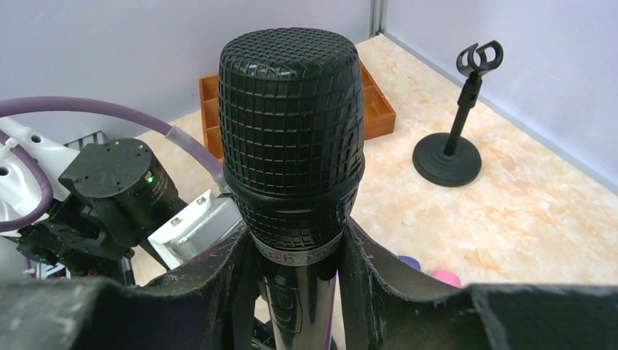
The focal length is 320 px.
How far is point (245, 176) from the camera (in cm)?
8.7
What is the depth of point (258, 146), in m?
0.080
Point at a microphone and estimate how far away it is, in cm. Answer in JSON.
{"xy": [290, 82], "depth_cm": 7.0}
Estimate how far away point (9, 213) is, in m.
0.252
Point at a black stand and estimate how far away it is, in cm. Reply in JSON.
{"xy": [447, 162], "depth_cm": 52.7}
